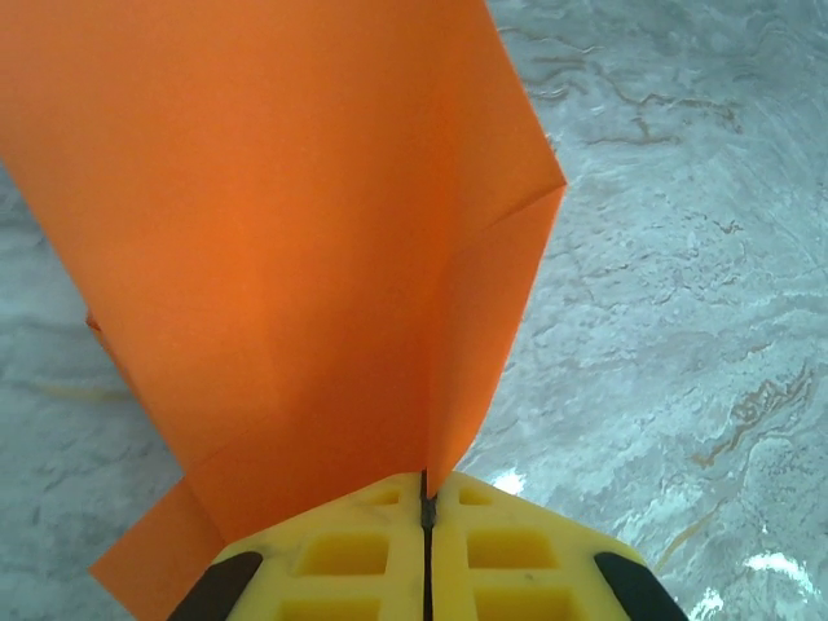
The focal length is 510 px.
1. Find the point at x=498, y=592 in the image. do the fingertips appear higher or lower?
higher
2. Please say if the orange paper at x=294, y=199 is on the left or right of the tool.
left
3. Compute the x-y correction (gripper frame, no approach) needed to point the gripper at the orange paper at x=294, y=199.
3.0 cm to the left; 4.5 cm up
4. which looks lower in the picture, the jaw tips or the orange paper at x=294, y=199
the jaw tips
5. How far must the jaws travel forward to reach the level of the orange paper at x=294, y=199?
4.5 cm
